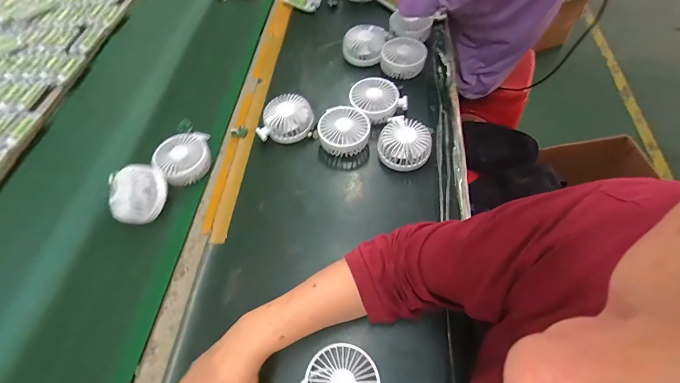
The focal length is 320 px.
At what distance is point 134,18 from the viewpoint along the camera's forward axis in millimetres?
813

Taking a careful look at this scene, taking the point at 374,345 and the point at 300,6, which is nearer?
the point at 374,345

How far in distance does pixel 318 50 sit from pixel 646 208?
2.161 feet

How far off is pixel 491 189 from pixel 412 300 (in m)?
0.446

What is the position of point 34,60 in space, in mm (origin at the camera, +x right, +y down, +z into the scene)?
(-722, -310, 750)

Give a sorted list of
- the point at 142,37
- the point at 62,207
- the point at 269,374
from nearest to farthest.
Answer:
the point at 269,374 < the point at 62,207 < the point at 142,37

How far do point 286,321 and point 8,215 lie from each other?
59.7cm

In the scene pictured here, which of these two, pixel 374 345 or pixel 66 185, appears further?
pixel 66 185

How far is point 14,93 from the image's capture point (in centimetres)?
69.9

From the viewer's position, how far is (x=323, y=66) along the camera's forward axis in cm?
70.0

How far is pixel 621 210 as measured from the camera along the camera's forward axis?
18.5 centimetres

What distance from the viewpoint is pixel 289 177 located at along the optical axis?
1.789ft

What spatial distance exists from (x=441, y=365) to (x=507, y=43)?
0.733 metres

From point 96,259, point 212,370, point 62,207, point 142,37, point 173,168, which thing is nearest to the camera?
point 212,370

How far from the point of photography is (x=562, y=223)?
210mm

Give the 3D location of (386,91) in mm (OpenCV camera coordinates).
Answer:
(84, -182, 578)

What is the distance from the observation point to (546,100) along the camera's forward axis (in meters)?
1.271

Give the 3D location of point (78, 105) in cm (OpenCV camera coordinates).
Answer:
(-56.6, -18.6, 68.6)

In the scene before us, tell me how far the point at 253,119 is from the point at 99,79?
0.426 metres

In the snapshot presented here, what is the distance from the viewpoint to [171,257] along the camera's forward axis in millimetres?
505

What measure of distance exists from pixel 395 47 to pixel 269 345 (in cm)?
57.6

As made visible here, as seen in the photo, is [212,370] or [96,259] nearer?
[212,370]

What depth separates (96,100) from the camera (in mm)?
692
